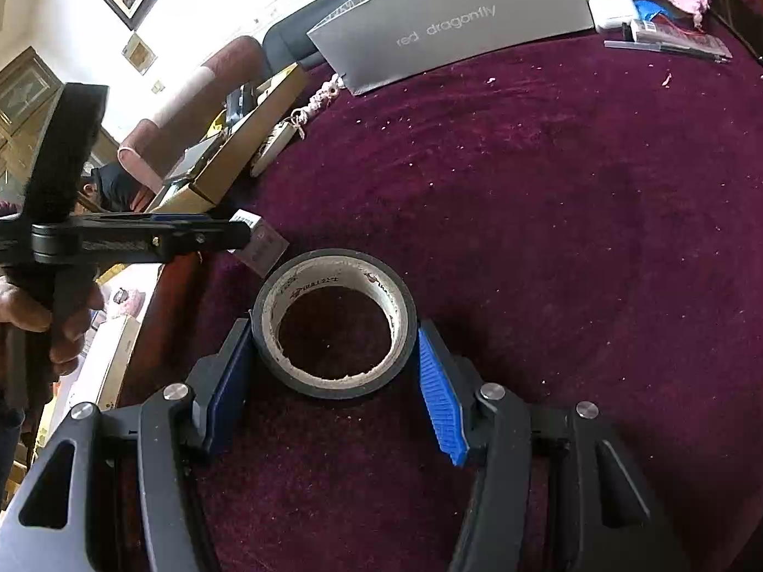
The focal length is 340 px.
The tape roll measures 57 millimeters across.
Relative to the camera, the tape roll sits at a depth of 130 millimeters.
